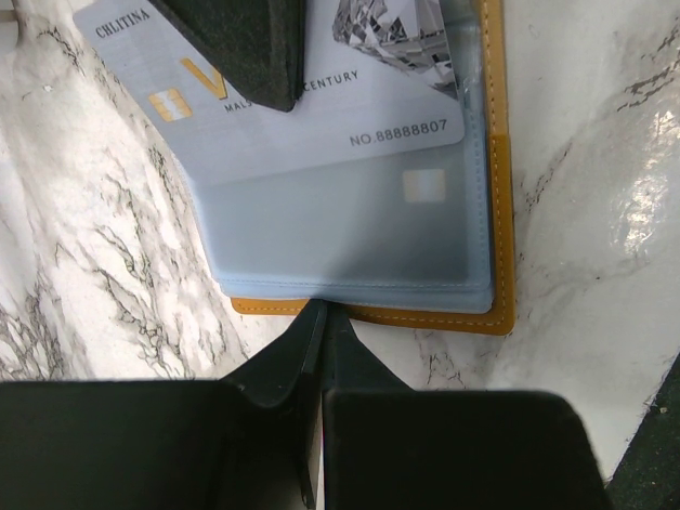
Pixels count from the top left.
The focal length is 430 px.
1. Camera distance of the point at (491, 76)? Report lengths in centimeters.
9.8
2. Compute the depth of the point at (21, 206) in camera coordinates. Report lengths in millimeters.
206
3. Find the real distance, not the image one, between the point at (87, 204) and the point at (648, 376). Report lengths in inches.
8.5
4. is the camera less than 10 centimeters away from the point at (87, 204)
no
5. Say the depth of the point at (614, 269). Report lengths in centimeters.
10.8
